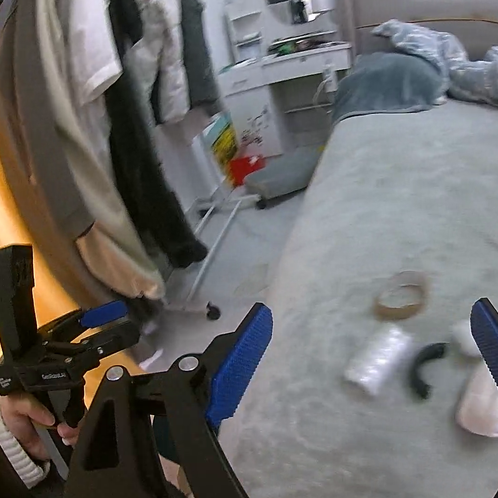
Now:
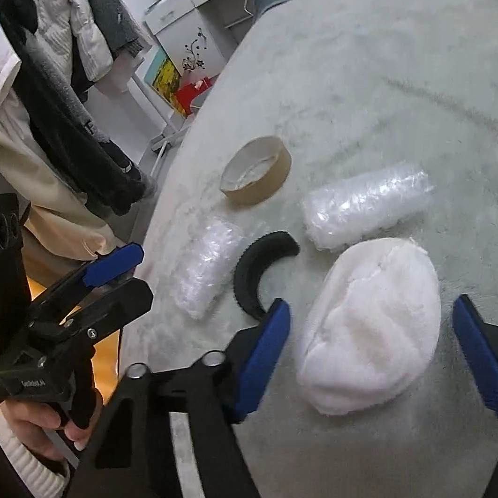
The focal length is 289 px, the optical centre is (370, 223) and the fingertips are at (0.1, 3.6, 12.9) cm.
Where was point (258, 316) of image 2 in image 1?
[422, 396]
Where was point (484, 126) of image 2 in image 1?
out of view
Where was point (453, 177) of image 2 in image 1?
out of view
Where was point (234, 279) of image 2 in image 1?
[403, 371]
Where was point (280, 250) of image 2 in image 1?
[434, 354]
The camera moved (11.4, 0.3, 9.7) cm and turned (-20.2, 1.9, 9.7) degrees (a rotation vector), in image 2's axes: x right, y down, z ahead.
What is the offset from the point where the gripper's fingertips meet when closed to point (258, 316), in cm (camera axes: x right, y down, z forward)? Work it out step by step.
Match in image 1: (422, 396)
Lens distortion: too large to triangulate
Estimated depth ≈ 13.6 cm
Right of the camera ≈ -5.8 cm
Down from the camera ≈ 4.8 cm
From the fingertips = (right, down, depth) - fingertips = (-5.8, 4.8, 13.6) - (0.1, 3.6, 12.9) = (-5.9, 1.2, 0.7) cm
Would closing now pinch that exact spot? no
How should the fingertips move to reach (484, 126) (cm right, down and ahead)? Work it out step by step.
Match in image 1: out of view, so can't triangulate
Estimated depth ≈ 18.8 cm
Right of the camera ≈ 8.2 cm
Down from the camera ≈ -6.9 cm
From the fingertips = (right, down, depth) - fingertips = (8.2, -6.9, 18.8) - (0.1, 3.6, 12.9) = (8.1, -10.5, 5.9) cm
Would closing now pinch that exact spot? no
